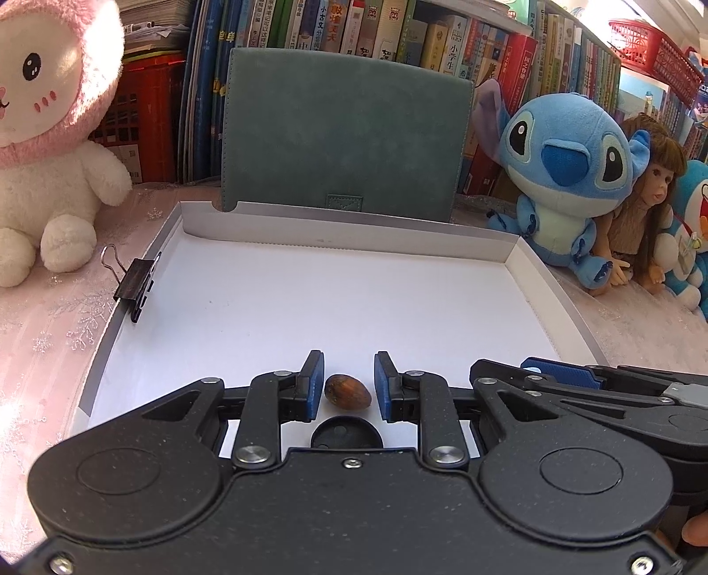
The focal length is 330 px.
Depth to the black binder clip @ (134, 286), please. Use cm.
15.1
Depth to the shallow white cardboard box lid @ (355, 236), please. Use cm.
26.0
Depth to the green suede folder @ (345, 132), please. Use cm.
25.3
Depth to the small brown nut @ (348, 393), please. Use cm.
15.3
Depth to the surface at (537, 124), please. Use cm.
24.5
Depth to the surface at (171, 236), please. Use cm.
21.3
